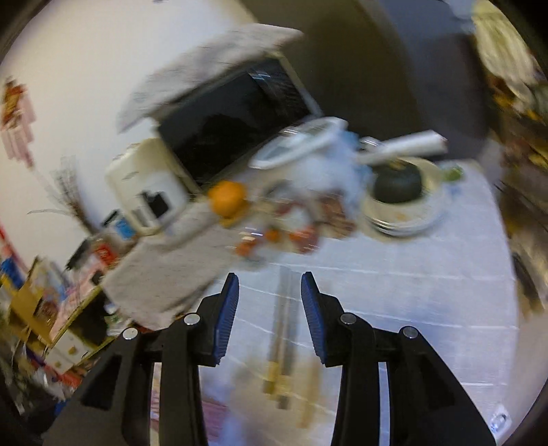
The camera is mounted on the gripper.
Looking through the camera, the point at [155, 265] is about 662 millimeters away.
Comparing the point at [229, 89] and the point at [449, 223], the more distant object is the point at [229, 89].
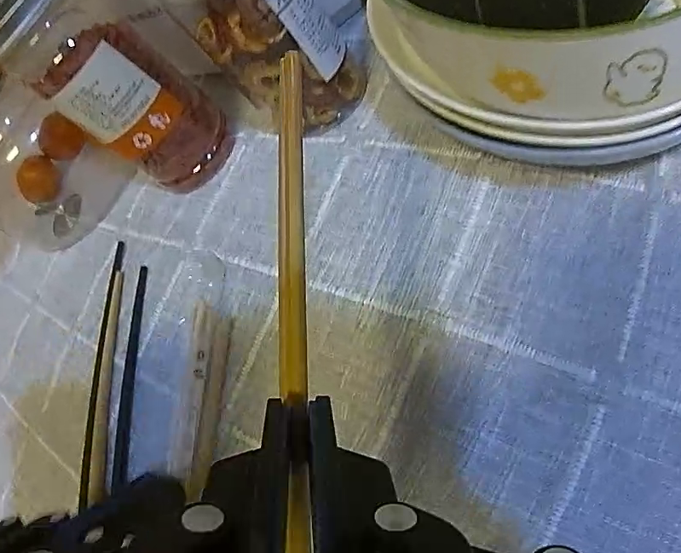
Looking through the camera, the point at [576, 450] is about 151 millimeters away.
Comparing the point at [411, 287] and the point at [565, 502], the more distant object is the point at [411, 287].
